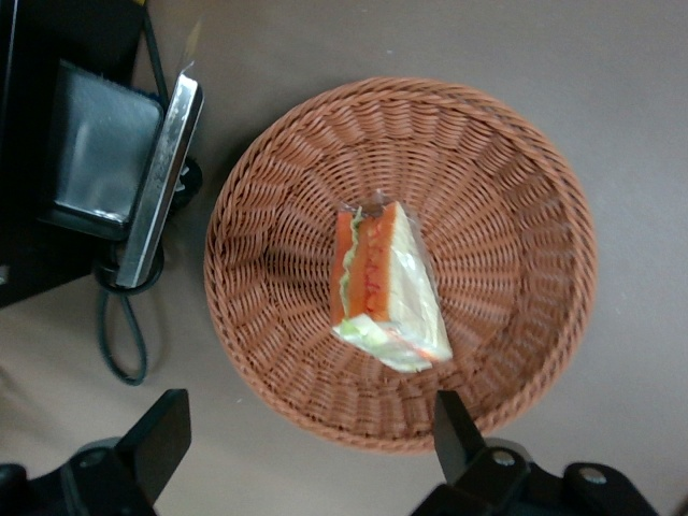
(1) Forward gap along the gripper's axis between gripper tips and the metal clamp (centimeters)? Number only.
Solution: 13.6
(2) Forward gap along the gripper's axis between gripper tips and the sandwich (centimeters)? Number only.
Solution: 9.3
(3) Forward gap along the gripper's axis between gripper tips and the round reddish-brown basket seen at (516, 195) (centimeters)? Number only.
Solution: 17.1
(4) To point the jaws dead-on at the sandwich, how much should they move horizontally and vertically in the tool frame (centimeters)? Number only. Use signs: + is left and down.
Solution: (-3.3, -2.3)
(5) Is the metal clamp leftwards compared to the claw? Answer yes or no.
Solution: Yes.
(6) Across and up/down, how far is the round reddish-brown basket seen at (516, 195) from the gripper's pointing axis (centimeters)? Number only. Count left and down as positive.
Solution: (-14.4, -7.8)
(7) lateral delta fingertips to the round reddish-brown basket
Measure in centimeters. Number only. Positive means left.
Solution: -14.4
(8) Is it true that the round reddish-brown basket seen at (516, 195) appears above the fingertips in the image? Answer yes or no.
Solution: Yes.
